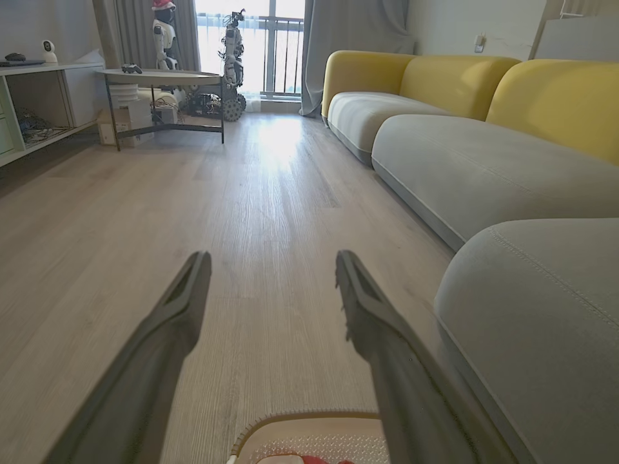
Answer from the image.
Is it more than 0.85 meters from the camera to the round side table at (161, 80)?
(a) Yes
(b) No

(a)

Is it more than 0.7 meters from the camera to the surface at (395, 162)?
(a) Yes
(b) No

(a)

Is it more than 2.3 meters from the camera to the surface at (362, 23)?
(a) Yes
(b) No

(a)

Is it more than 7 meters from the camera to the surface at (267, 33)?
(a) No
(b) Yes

(a)

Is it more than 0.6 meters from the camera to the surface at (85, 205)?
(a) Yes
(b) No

(a)

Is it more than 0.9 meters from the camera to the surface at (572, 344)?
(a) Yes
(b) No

(b)

